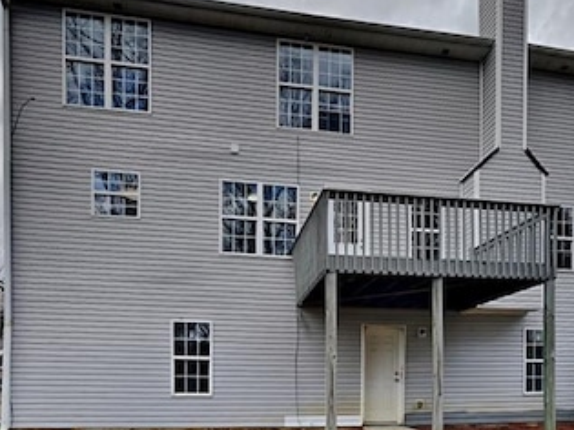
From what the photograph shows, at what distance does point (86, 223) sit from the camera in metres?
10.3

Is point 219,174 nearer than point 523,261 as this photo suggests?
No

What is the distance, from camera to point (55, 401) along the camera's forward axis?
998cm

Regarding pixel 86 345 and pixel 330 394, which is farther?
pixel 86 345

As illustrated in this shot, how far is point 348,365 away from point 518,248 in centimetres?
396

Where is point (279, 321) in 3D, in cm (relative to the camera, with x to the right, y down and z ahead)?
(-12, 189, 1079)

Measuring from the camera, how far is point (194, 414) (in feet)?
34.0

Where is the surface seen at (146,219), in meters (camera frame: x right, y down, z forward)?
(-2.43, 0.06, 10.48)

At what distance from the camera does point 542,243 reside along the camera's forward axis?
340 inches

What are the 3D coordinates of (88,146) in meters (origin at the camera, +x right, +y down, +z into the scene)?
(-3.41, -1.19, 10.32)

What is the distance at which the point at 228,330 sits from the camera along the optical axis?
1060 centimetres

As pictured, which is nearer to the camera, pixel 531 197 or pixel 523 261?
pixel 523 261

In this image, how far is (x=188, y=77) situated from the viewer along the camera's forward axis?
1070 centimetres

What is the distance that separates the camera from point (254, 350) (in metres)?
10.7

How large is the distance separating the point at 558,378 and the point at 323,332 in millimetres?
4675

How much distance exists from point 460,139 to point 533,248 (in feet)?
11.6

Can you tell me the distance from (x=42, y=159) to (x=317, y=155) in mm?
4807

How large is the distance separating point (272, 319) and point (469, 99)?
5.75 meters

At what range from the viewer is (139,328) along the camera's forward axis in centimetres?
1034

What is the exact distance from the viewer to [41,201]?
10.2 meters

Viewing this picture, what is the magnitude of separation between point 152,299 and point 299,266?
2593 mm
